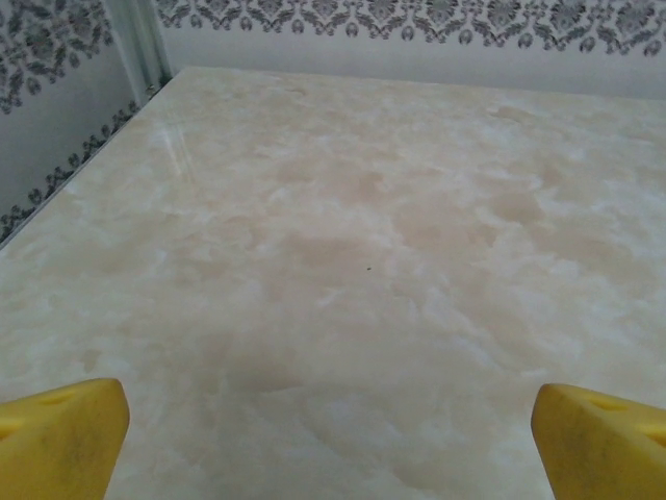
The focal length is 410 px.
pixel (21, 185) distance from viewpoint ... 14 in.
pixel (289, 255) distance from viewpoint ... 11 in.
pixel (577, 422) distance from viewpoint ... 3 in.
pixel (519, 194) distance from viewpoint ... 12 in.
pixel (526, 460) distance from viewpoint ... 7 in.
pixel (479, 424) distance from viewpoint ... 8 in.
